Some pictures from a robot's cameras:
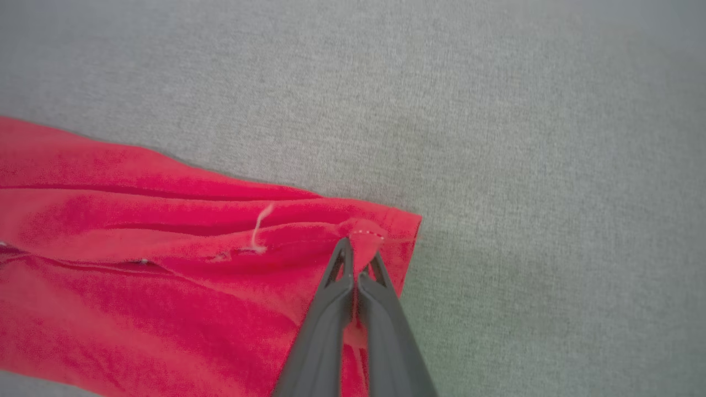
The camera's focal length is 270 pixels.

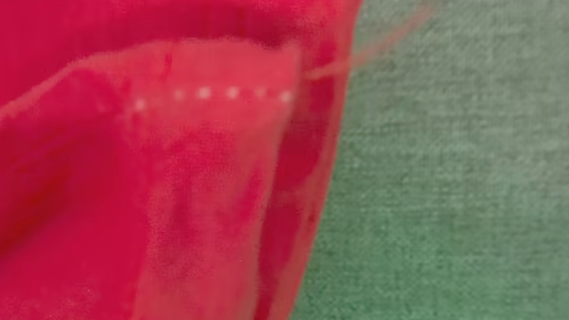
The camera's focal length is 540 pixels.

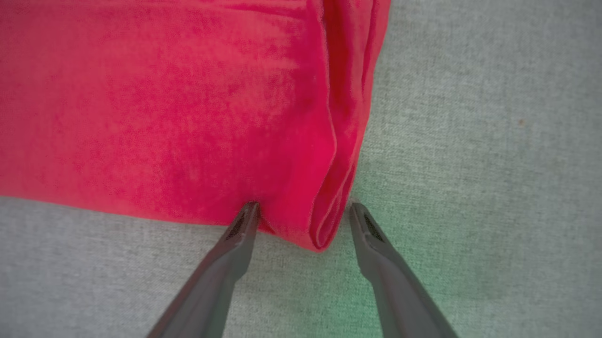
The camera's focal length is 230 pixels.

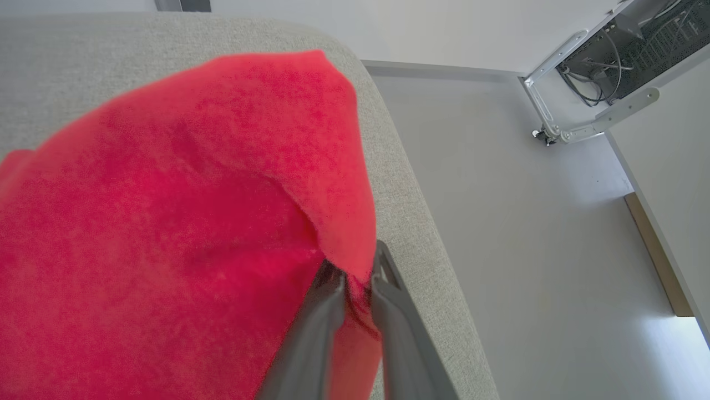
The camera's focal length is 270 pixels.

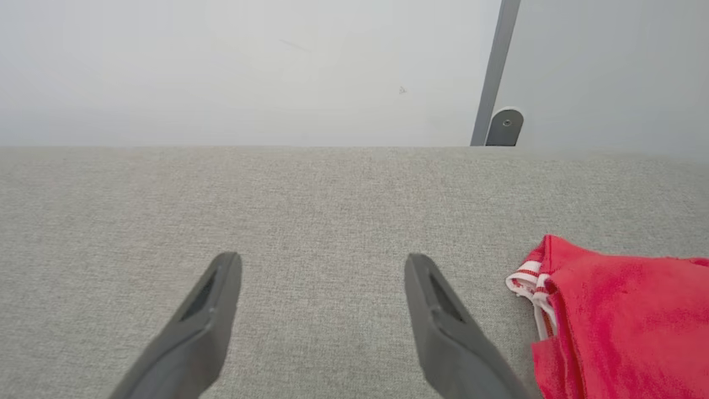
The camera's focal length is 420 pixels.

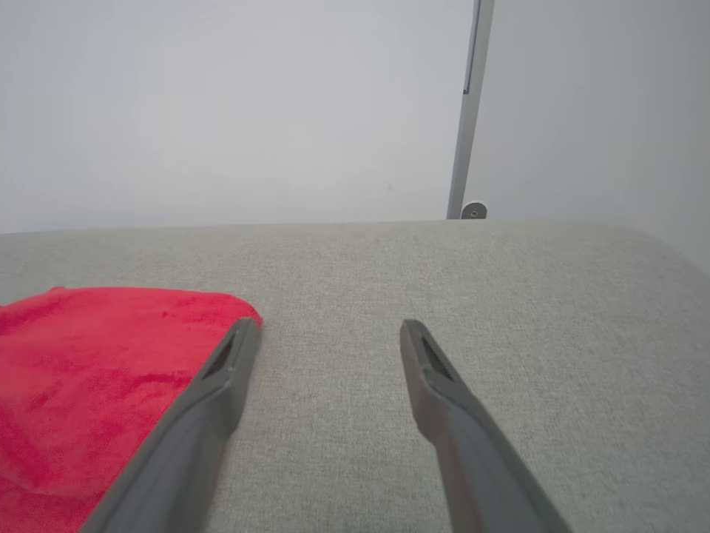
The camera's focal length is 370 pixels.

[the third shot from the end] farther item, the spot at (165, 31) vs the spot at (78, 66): the spot at (165, 31)
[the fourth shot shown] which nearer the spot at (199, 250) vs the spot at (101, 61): the spot at (199, 250)
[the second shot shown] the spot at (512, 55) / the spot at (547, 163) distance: 1.7 cm
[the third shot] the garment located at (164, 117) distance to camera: 9.2 cm
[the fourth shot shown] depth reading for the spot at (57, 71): 18.9 cm
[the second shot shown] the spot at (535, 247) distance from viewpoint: 9.4 cm
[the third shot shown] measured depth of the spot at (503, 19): 10.4 cm
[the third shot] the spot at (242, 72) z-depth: 9.1 cm
